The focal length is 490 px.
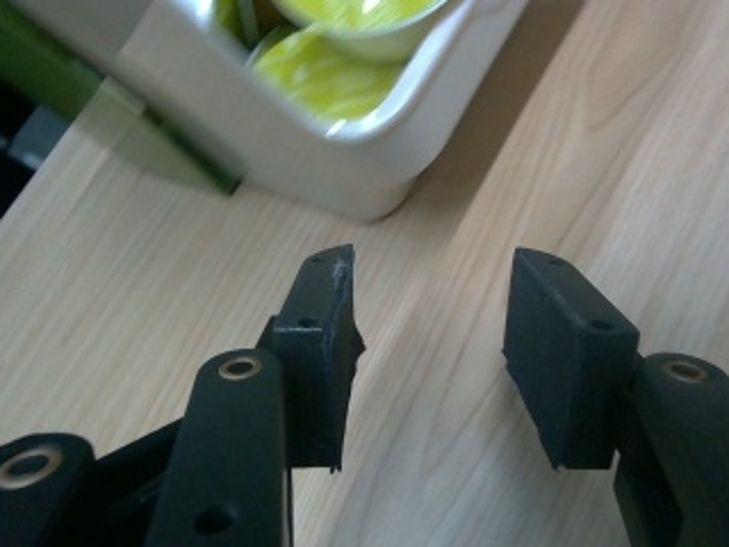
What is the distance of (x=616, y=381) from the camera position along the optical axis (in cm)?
7.2

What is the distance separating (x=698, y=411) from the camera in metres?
0.060

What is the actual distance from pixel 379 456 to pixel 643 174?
104 millimetres

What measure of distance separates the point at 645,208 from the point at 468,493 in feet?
0.276

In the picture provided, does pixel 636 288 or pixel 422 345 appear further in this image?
pixel 422 345

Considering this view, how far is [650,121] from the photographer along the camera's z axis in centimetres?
13.3

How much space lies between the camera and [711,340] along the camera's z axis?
4.01 inches

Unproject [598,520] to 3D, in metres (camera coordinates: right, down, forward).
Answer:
(0.048, 0.051, 0.099)

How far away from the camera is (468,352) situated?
133mm

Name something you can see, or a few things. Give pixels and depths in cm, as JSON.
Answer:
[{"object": "white rectangular plastic tray", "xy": [361, 147], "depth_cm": 10.9}]

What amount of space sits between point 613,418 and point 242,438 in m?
0.055

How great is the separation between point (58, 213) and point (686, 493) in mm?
416

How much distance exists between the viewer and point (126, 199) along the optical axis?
31.0cm

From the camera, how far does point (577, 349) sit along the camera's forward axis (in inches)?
2.84

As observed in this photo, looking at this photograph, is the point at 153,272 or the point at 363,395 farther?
the point at 153,272

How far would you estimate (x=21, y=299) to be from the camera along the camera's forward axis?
1.087 ft

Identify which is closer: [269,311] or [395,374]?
[395,374]

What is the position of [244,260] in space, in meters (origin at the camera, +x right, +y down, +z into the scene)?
(-0.050, -0.005, 0.210)
